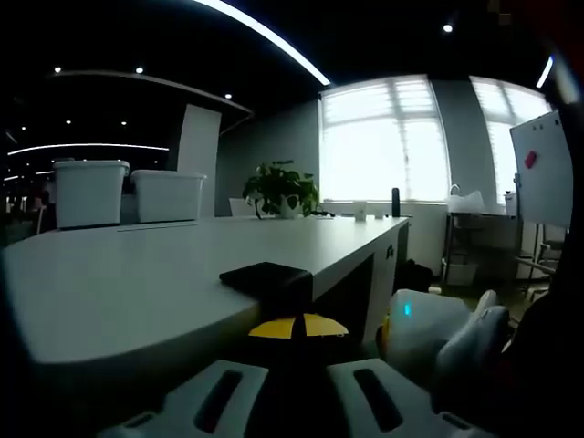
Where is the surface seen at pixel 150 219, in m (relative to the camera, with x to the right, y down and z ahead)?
(-0.679, -0.011, 0.693)

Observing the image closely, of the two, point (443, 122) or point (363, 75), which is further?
point (363, 75)

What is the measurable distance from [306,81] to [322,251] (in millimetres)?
3472

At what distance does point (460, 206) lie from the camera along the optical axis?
1.263 meters

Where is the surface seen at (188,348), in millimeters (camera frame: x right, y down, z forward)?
(-51, 59, 64)

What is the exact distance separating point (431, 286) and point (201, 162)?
3.631 m

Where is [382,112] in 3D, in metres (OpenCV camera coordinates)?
(1.124, -1.452, 2.084)

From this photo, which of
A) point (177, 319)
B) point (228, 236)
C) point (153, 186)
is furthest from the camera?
point (153, 186)

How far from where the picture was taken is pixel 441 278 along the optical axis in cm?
169.9

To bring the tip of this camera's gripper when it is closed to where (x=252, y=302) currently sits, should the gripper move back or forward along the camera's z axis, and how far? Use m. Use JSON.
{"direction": "back", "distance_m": 0.022}

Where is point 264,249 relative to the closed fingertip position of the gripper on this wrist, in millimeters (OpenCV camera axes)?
(-44, -13, 134)

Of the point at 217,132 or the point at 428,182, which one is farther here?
the point at 217,132

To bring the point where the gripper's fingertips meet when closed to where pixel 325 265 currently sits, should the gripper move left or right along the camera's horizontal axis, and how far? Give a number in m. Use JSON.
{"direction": "right", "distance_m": 0.028}

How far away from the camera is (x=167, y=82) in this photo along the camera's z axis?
5.755ft

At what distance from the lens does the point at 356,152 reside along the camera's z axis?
2.346m

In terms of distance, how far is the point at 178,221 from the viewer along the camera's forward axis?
2.675 feet

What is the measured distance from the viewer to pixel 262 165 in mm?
1043

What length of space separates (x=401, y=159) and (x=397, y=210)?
1.091m

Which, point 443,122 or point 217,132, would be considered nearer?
point 443,122

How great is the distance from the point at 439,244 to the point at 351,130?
6.047 feet

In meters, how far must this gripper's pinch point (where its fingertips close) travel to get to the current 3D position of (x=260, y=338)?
0.049

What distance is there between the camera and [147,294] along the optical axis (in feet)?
0.309

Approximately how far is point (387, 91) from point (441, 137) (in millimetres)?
978

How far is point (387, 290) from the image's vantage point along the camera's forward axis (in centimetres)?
54.5

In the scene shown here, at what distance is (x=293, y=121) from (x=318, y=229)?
9.563 feet

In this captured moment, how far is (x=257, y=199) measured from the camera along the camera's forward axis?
994 millimetres

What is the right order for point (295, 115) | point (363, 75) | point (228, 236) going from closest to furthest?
point (228, 236), point (363, 75), point (295, 115)
